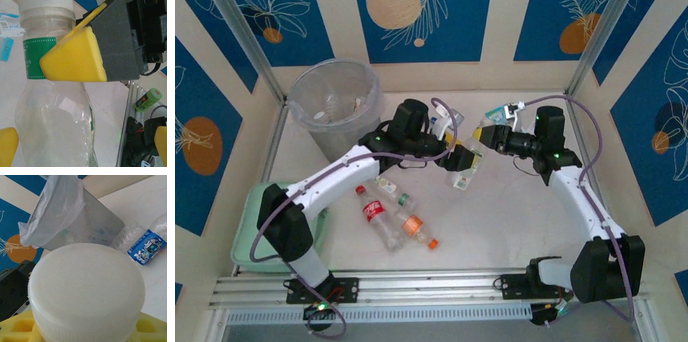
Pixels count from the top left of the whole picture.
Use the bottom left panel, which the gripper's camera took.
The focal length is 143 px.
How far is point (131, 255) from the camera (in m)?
0.36
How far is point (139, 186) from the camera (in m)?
0.53
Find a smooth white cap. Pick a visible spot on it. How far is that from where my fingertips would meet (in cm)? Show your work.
Where the fingertips would meet: pixel (84, 312), depth ≈ 9.4 cm
Smooth white cap: pixel (86, 293), depth ≈ 5.1 cm
Forward = object depth - fingertip depth = 5.1 - 9.4 = -4.3 cm
Right of the fingertips ≈ 0.0 cm
Down from the fingertips ≈ -2.2 cm
Total distance = √(forward² + right² + down²) = √((-4.3)² + 0.0² + (-2.2)²) = 4.8 cm
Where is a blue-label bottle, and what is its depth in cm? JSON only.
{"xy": [148, 243], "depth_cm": 33.3}
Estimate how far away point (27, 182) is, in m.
0.72
